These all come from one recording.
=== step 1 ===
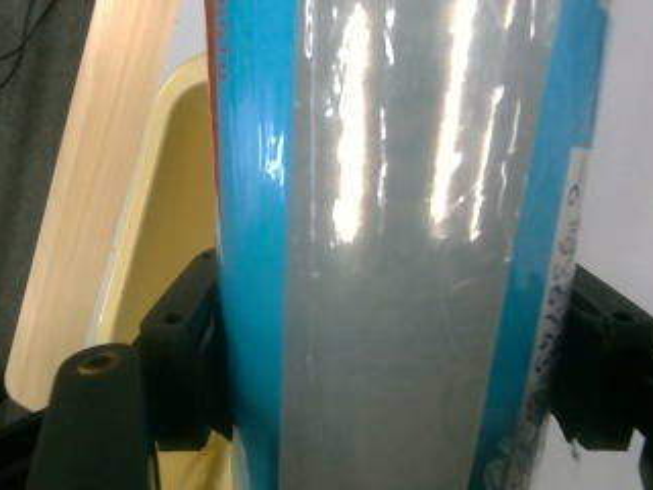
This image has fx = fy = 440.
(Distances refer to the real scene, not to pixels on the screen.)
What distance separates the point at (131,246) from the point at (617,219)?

~0.300 metres

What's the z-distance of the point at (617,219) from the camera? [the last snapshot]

~0.294 metres

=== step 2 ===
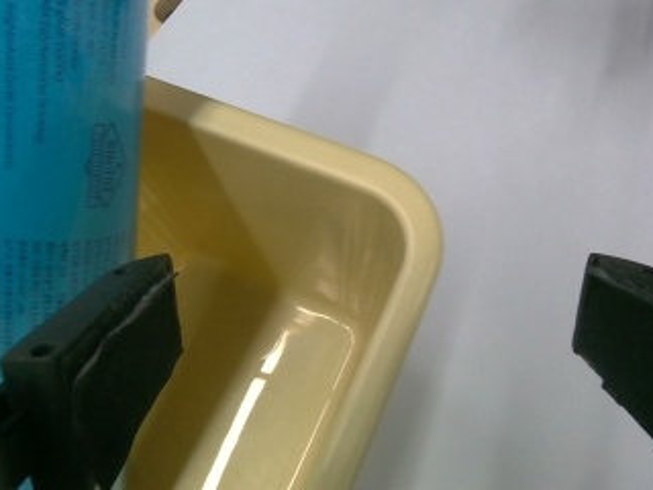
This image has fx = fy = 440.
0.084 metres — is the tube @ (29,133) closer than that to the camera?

No

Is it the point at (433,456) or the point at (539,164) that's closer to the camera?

The point at (433,456)

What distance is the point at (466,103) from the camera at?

~0.347 metres

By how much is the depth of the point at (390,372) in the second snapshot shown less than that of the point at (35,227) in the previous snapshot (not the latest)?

1.043 metres

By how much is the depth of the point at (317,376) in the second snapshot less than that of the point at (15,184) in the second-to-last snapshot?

0.911 metres

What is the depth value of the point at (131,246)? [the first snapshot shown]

~0.207 metres

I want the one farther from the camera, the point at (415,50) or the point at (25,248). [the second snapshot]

The point at (415,50)

